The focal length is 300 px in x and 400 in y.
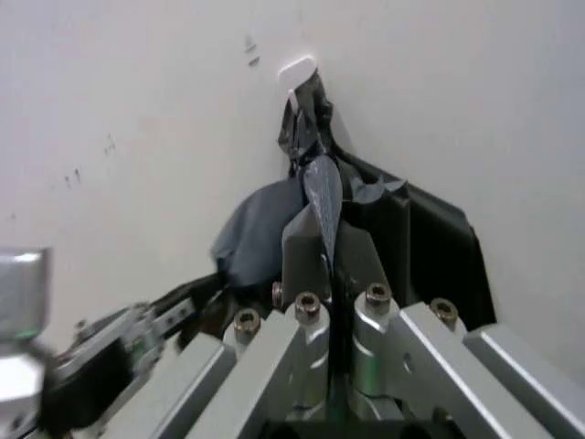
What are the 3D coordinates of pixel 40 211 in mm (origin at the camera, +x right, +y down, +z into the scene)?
(-459, -13, 542)

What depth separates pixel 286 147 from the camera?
32.0 cm

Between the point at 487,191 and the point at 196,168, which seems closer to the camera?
the point at 487,191

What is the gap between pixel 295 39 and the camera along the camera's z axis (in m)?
0.33

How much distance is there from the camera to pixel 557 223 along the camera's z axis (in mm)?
276

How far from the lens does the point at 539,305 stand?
0.968 ft

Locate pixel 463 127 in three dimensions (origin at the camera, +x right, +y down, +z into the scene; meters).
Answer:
(0.170, -0.068, 0.287)

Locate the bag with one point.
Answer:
(319,187)

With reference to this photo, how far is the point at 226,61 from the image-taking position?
359 mm

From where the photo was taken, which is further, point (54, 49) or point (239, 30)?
point (54, 49)

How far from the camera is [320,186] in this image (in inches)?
5.00

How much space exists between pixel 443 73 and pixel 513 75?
58 millimetres

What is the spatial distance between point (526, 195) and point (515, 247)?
40 mm

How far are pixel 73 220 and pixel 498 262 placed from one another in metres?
0.63

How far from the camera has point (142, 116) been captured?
419 mm

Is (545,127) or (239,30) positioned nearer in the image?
(545,127)

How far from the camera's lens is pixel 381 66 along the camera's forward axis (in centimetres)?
30.2

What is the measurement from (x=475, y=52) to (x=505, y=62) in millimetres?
26
